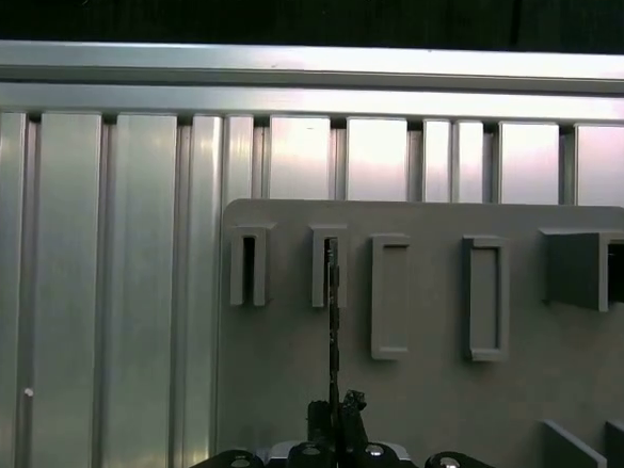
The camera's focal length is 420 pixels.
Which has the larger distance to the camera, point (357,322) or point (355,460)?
point (357,322)

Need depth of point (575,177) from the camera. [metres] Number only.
0.220

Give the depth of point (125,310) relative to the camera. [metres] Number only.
0.211

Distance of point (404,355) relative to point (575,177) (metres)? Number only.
0.129

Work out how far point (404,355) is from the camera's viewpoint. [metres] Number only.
0.198

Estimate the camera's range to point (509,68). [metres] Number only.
0.219

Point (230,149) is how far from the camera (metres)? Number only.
0.215

